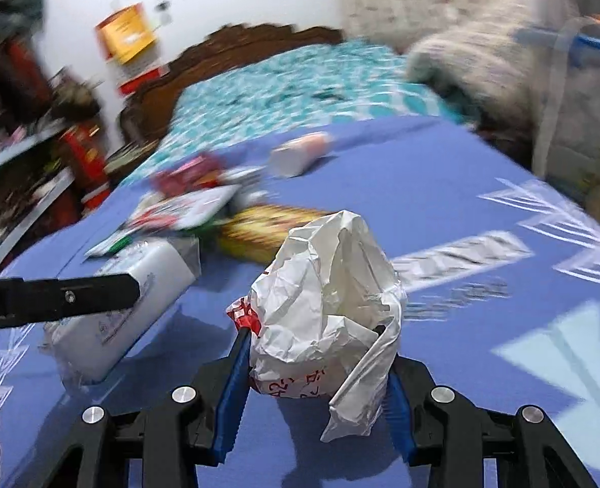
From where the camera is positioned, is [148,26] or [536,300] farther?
[148,26]

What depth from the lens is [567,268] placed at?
6.30 inches

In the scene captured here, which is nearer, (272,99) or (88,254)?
(88,254)

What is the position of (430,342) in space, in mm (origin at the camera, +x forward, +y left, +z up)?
(155, -72, -53)

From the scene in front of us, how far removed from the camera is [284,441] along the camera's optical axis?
130 millimetres

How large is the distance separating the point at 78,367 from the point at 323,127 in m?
0.541

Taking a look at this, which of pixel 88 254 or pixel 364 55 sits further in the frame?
pixel 364 55

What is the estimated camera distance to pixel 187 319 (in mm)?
223

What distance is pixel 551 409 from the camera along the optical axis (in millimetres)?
97

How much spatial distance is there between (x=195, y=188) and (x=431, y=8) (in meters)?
1.641

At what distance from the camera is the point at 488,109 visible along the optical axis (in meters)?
0.519

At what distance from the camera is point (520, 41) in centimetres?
35.9

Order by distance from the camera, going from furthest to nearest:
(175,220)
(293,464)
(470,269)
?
(175,220) → (470,269) → (293,464)

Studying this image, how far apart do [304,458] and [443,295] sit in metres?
0.127

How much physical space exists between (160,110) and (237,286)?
2.233m

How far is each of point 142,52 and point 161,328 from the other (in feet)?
7.897

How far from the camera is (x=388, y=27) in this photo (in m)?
1.600

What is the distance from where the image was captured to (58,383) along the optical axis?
7.48 inches

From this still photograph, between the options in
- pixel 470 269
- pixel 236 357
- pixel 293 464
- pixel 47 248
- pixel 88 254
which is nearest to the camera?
pixel 236 357

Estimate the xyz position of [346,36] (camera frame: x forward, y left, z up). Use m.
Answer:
(2.081, -0.349, 1.665)

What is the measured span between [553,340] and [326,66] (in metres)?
1.974

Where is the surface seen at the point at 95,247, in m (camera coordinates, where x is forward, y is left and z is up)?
(0.407, 0.314, -0.001)

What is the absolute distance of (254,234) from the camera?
258 mm
